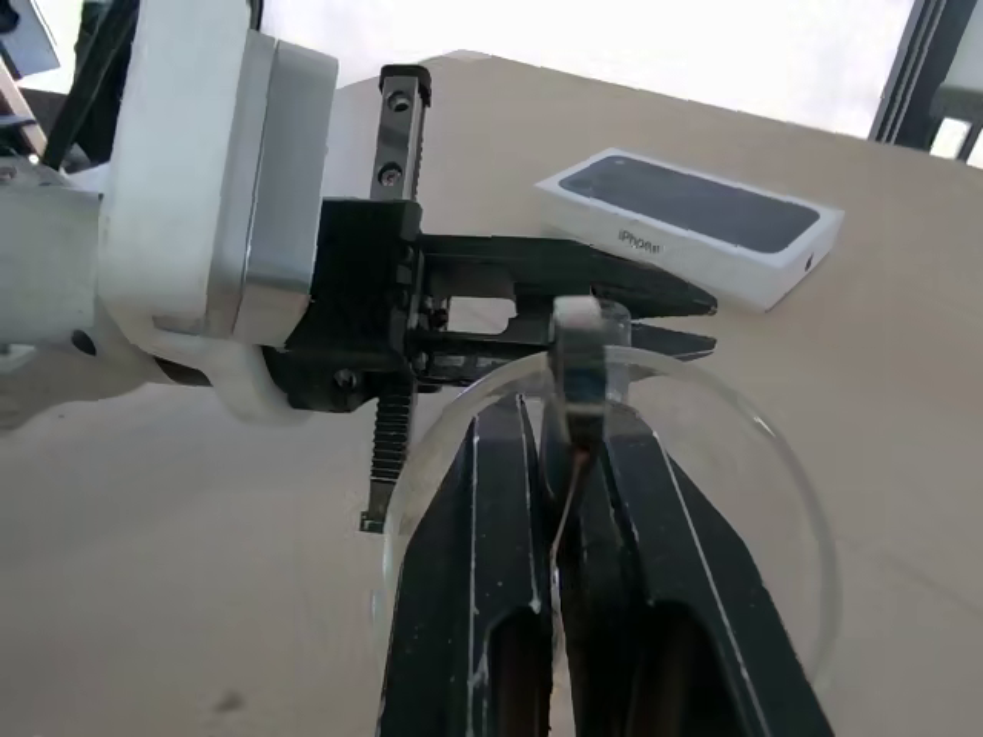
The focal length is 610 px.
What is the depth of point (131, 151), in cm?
9.2
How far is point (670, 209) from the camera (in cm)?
38.6
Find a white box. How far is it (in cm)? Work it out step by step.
Pixel: (734, 238)
Endpoints: (538, 188), (816, 264)
Size in pixels = sqrt((816 - 538)^2 + (264 - 188)^2) = 288 px
Physical size: about 18.2 cm
Depth = focal length * physical size / size in pixels = 610 * 18.2 / 288 = 38.5 cm
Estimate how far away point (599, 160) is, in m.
0.451
